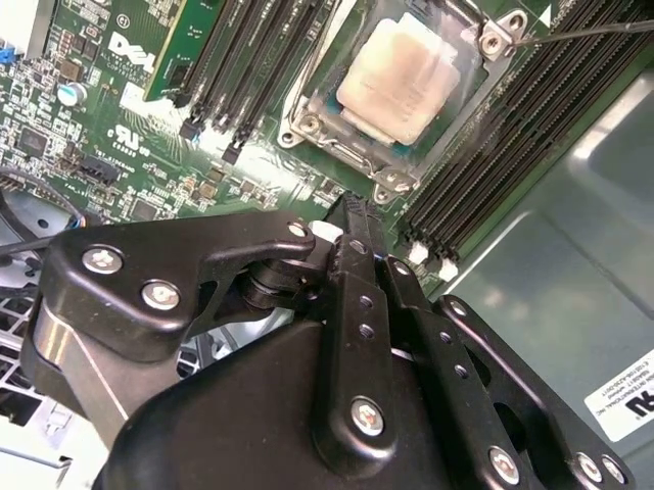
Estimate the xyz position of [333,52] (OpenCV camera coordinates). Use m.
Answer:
(0.004, -0.081, 0.171)

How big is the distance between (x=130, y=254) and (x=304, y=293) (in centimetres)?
5.2

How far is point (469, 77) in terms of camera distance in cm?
17.5

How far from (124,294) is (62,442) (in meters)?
0.163

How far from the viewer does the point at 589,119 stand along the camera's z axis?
189mm

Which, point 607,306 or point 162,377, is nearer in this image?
point 162,377

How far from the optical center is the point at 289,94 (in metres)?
0.180

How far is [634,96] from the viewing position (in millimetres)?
181

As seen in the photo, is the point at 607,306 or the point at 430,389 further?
the point at 607,306

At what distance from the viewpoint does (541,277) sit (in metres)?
0.179

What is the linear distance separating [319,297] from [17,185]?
0.617 ft

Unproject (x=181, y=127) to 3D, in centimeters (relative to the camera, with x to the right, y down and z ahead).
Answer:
(-6.1, -4.9, 17.0)

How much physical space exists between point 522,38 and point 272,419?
183 millimetres

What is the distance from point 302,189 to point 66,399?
0.147m

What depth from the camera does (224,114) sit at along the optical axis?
182 millimetres

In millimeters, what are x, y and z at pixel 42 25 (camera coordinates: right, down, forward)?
(-114, -88, 162)

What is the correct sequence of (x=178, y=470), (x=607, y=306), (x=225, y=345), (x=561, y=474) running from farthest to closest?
(x=225, y=345)
(x=607, y=306)
(x=561, y=474)
(x=178, y=470)

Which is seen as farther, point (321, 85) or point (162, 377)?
point (321, 85)

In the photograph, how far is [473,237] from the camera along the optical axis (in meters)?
0.220

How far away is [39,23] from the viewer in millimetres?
160

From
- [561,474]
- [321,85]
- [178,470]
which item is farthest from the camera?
[321,85]

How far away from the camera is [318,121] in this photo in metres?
0.182

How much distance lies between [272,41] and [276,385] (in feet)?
0.489
